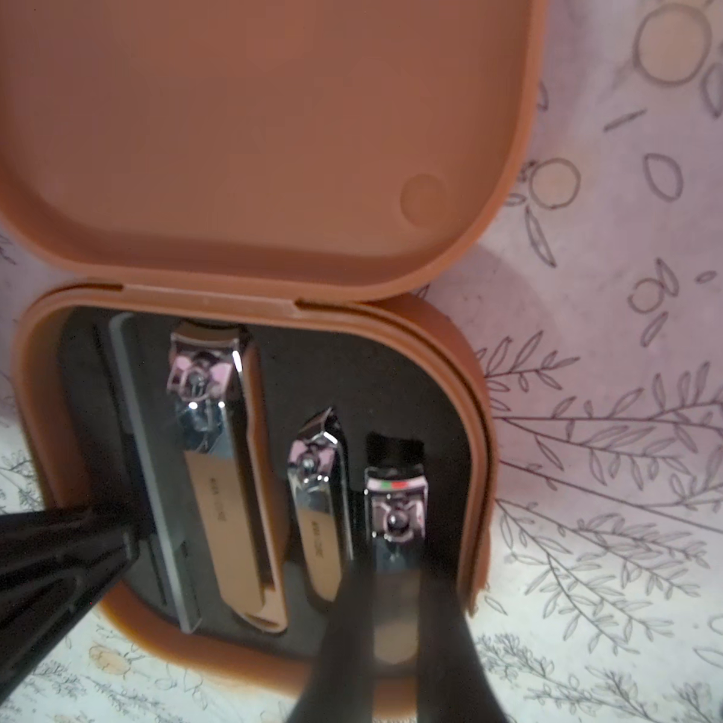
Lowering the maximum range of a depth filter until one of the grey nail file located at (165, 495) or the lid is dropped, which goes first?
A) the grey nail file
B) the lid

A

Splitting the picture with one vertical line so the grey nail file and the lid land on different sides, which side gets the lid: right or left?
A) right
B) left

A

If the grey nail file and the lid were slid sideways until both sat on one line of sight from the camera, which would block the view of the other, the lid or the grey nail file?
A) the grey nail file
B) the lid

B

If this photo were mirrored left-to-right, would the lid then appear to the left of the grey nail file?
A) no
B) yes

B

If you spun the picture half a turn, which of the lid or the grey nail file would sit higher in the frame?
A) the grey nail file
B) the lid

A

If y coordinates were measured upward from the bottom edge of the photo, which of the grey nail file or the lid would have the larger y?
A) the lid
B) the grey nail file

A

